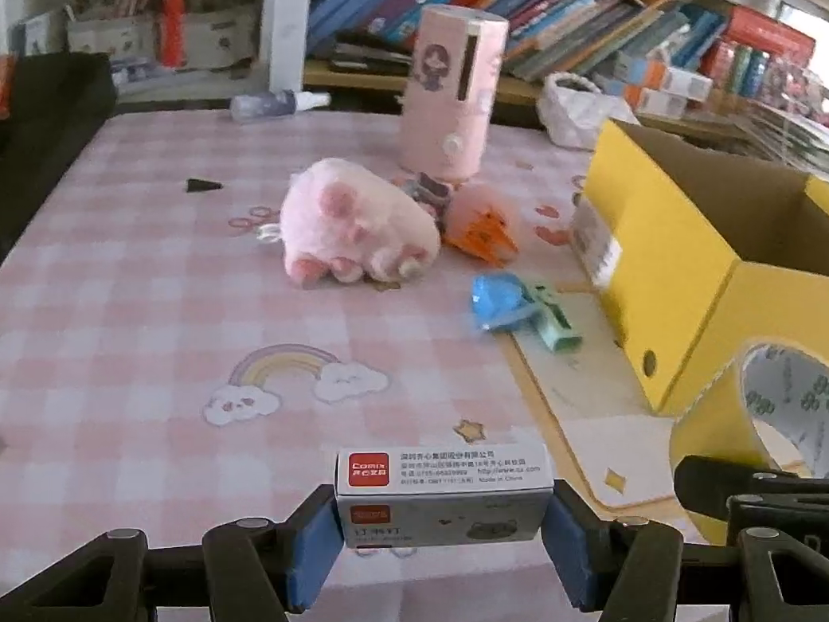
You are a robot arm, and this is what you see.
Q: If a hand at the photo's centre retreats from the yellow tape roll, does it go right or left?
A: Left
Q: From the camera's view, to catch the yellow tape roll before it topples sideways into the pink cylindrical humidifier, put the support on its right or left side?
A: Left
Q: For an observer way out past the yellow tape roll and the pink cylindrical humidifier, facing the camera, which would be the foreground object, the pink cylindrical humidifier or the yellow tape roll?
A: The pink cylindrical humidifier
